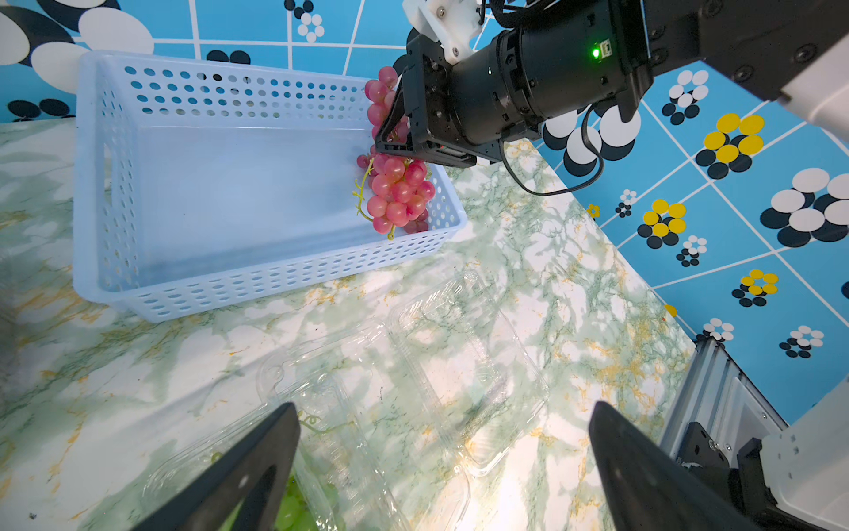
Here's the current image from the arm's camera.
<question>How far ahead of the fingertips, along the approach axis, is the empty container at column 459, row 367 in cm? Reply in plain English.</question>
<answer>For the fingertips to be even with the empty container at column 459, row 367, the arm must advance 20.6 cm.</answer>
<question>Say whether the arm needs to shift left or right to align with the empty container at column 459, row 367. Reply in plain English.</question>
<answer>With respect to the fingers, the empty container at column 459, row 367 is located on the right.</answer>
